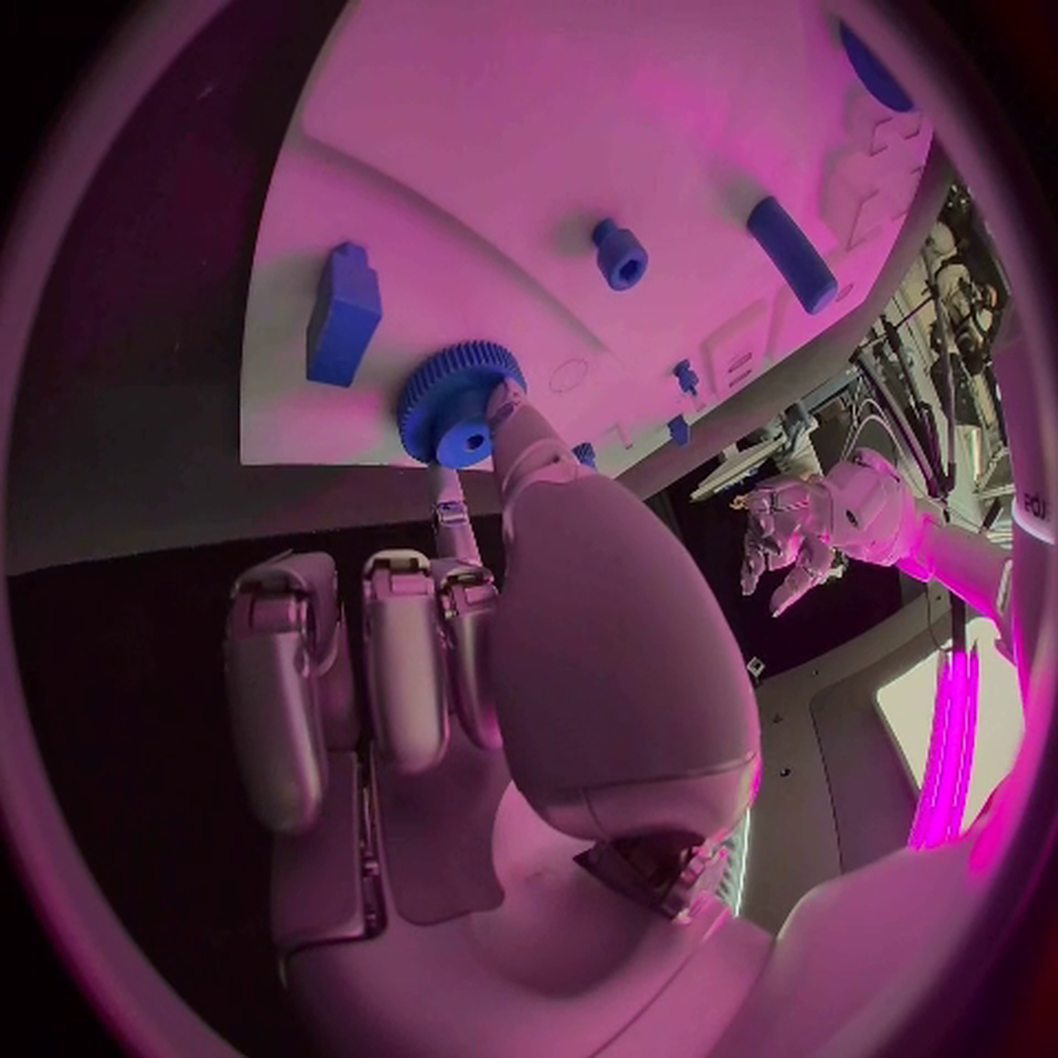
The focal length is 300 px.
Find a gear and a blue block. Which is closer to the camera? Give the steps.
Gear: at (457, 402), depth ≈ 11.1 cm
Blue block: at (342, 309), depth ≈ 5.1 cm
Comparison: 5.1 < 11.1
Answer: blue block
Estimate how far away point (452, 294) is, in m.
0.09
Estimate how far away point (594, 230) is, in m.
0.07
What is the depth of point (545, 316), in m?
0.11
